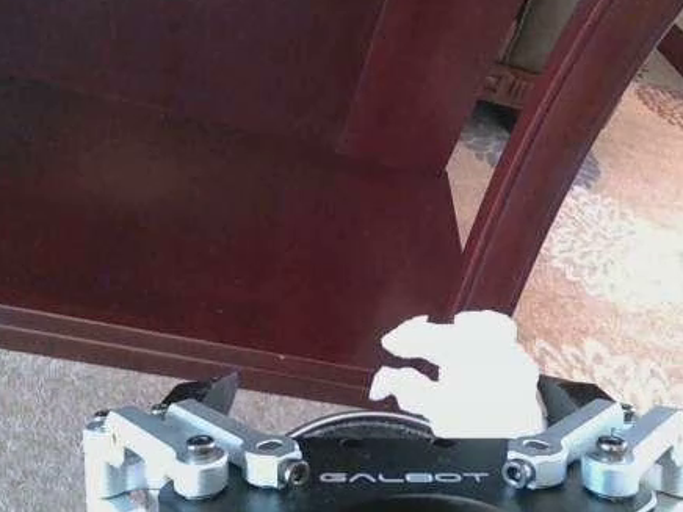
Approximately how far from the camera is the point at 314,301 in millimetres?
748

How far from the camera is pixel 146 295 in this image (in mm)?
689

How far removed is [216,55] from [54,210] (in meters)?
0.31

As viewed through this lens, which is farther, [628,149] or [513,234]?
[628,149]

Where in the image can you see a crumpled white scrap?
(464, 371)

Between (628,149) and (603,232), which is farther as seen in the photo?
(628,149)

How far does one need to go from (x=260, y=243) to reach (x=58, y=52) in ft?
1.33

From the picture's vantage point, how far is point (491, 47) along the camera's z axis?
0.86 metres

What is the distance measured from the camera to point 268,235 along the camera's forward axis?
80.5 centimetres

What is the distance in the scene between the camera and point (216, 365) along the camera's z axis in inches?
26.82

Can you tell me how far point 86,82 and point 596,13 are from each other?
70.7 cm

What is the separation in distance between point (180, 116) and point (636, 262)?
2.784 ft

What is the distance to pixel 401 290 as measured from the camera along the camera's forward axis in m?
0.80

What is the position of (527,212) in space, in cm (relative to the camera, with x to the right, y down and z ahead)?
(18.4, -4.4, 60.1)

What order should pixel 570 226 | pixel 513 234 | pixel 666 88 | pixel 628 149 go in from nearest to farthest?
pixel 513 234
pixel 570 226
pixel 628 149
pixel 666 88

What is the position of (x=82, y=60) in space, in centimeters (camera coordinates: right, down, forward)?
(-36.8, -27.9, 86.6)

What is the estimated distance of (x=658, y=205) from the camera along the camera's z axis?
4.279 feet

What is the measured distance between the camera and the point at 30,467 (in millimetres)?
585
